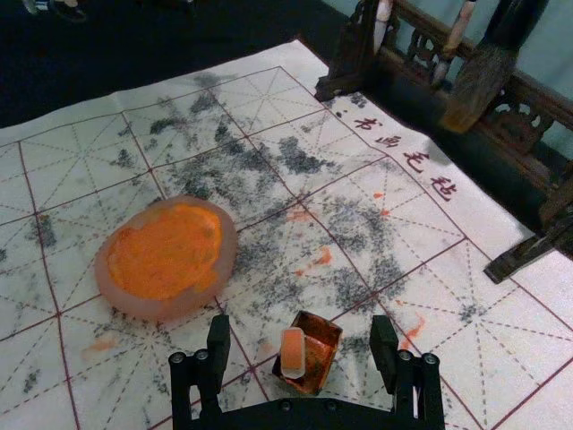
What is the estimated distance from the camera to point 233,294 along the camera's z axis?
25.0cm

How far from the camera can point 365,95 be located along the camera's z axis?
1.313ft

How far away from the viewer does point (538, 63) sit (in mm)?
335

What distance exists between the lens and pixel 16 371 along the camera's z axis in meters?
0.216

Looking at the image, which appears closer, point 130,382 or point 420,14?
point 130,382

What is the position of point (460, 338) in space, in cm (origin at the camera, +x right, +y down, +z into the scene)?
(11.7, 8.2, 23.2)

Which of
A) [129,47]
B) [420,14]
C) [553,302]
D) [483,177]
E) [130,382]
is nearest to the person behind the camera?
[130,382]

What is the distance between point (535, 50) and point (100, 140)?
0.429m

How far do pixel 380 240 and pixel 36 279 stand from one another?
25.8 cm

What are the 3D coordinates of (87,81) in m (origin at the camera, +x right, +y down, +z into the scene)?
(-0.229, -0.155, 0.406)

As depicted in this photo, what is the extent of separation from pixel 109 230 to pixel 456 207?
11.30 inches

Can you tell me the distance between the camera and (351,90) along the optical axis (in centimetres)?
39.9

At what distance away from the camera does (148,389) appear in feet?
0.690

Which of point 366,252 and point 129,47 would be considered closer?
point 366,252

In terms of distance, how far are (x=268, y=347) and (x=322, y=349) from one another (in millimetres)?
50

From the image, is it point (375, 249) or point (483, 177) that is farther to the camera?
point (483, 177)

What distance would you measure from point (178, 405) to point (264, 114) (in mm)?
311

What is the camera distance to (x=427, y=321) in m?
0.240

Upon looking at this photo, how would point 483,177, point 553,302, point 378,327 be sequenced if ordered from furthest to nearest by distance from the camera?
point 483,177
point 553,302
point 378,327

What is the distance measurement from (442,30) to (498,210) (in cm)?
15.5

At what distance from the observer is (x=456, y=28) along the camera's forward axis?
25.6cm

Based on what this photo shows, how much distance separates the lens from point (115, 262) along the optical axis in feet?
0.797

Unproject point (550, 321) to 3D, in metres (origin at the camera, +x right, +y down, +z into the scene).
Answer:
(0.182, 0.073, 0.239)
